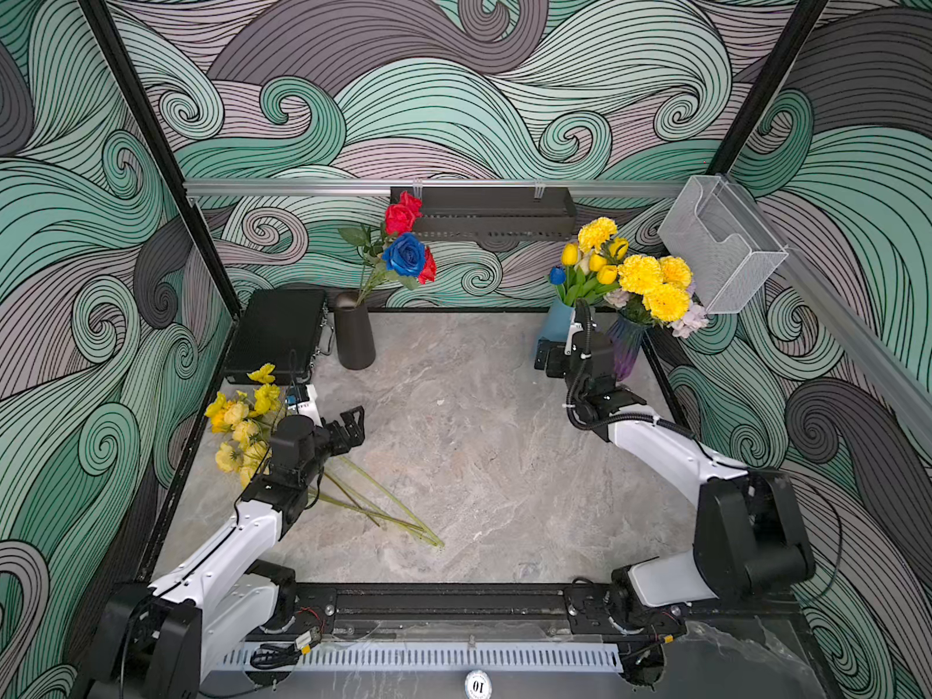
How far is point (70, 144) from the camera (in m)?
0.690
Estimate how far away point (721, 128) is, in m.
0.875
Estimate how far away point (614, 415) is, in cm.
61.5
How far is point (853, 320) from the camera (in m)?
0.647
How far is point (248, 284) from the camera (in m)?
1.217
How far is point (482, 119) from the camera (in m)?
0.871
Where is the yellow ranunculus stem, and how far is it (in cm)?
(265, 396), 96.9 cm
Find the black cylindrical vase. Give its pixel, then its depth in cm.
(352, 318), 98.9 cm
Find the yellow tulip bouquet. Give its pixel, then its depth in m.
(587, 272), 0.892 m
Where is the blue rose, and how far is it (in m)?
(406, 256), 0.705 m
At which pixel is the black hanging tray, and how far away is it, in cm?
(498, 218), 96.3 cm
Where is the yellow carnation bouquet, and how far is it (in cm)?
(653, 290), 77.5 cm
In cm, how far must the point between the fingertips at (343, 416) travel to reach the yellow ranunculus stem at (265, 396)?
22.5
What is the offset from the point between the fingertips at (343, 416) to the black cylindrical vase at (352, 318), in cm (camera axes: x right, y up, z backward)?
-0.1, 20.8, -12.4
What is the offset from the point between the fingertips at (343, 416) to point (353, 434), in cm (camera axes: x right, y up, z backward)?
3.3, -1.6, 9.2
